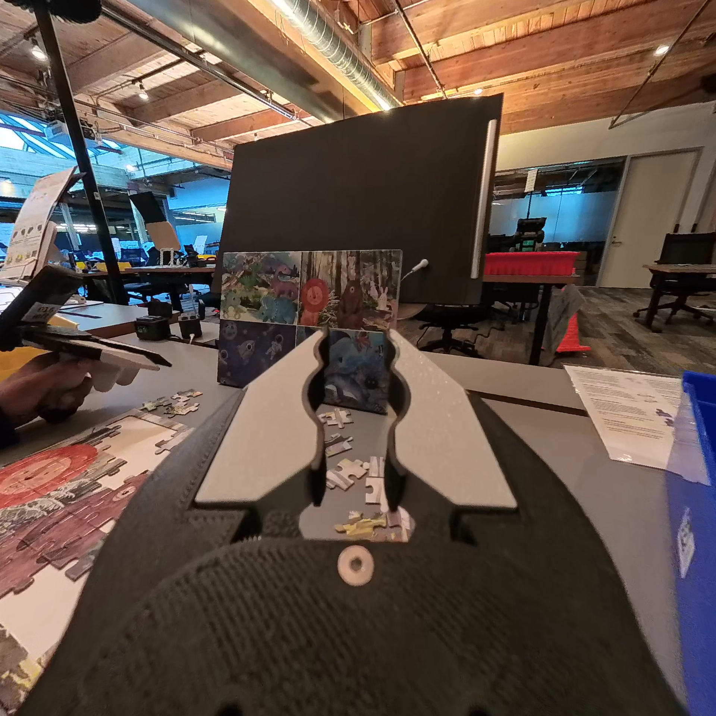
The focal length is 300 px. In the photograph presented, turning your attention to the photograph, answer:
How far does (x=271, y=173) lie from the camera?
52.1 centimetres

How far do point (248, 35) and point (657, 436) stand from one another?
3.988 meters

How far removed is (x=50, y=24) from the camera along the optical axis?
47.35 inches

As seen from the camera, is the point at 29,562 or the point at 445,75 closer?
the point at 29,562

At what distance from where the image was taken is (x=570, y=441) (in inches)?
13.73

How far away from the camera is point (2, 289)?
3.976ft

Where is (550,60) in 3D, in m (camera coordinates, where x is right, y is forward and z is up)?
(2.474, 3.858, 3.815)

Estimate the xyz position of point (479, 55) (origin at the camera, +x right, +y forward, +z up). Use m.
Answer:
(1.671, 4.122, 4.157)

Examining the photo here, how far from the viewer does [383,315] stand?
0.405m

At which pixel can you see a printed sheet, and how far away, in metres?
[627, 414], 0.397 metres

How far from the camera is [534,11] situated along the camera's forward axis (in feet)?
9.804

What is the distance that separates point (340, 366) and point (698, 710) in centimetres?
37.5

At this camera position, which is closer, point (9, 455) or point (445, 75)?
point (9, 455)

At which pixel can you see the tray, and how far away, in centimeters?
(143, 430), 38.7 centimeters

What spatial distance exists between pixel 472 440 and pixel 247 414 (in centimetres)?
6.1

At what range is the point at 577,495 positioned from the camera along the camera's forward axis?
0.274 metres

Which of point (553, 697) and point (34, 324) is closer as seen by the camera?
point (553, 697)

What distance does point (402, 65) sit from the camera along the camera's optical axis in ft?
14.154

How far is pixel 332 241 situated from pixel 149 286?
14.108ft
